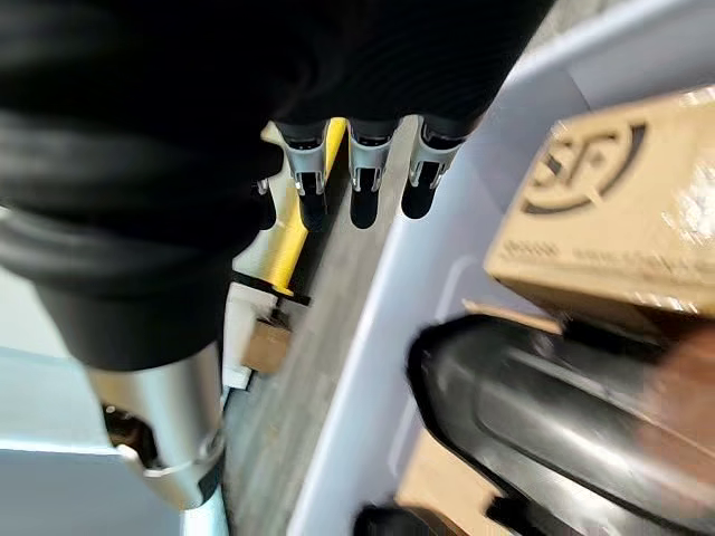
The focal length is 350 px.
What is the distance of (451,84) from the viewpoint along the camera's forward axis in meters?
0.080

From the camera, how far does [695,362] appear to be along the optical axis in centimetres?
17.1

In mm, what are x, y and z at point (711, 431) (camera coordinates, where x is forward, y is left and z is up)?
(158, -169, -67)

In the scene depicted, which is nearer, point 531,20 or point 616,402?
point 531,20

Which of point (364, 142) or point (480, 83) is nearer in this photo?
point (480, 83)

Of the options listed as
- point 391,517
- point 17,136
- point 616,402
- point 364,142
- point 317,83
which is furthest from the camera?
point 391,517

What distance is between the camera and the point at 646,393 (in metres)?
0.193

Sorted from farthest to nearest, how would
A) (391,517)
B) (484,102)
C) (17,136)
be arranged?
(391,517), (484,102), (17,136)

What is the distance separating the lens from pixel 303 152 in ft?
0.488

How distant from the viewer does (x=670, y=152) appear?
7.48 inches

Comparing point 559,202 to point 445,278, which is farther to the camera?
point 445,278

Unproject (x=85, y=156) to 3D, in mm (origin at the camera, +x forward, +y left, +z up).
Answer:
(40, 29, 14)

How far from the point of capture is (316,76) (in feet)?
0.200

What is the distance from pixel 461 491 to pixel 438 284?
0.170 m

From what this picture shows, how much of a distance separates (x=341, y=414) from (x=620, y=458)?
20.4 centimetres

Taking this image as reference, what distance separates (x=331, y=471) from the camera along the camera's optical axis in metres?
0.329

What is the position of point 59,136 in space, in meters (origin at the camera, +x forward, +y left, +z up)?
(0.039, 0.031, 0.017)

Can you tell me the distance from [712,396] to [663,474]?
1.86 inches

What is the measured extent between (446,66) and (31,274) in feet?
0.267

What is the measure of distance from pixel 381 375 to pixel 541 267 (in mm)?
166

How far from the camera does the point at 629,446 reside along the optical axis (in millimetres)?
193

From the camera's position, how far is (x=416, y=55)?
70 millimetres

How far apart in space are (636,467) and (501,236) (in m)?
0.158
